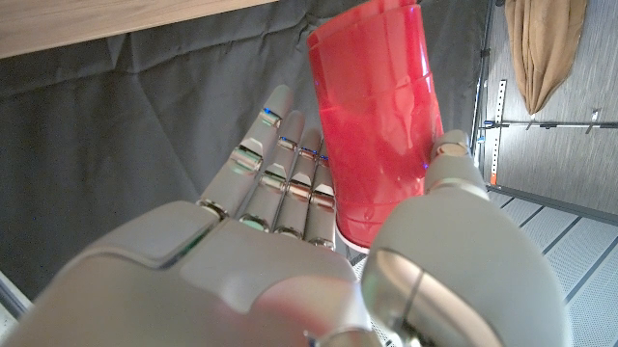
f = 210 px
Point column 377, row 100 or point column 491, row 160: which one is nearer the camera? point column 377, row 100
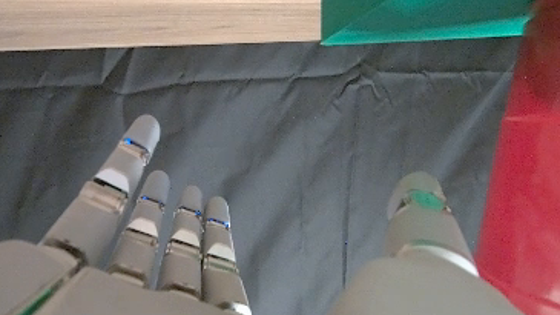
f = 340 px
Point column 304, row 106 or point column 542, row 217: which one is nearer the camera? point column 542, row 217
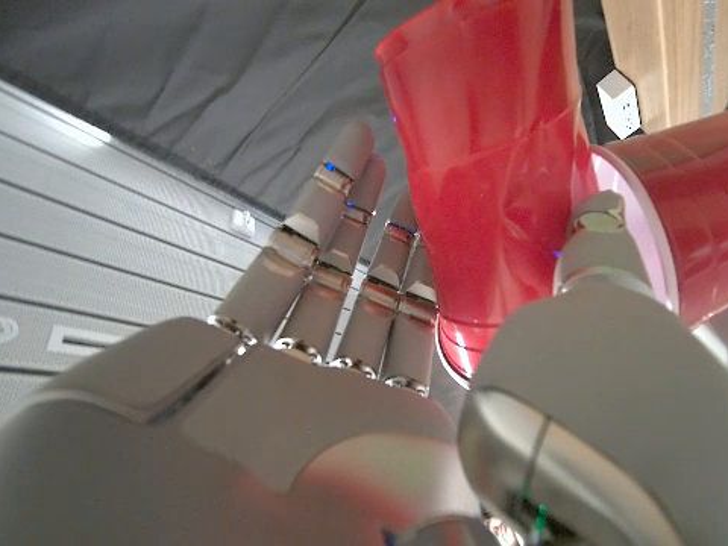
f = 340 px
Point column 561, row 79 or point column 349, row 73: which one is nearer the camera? point column 561, row 79
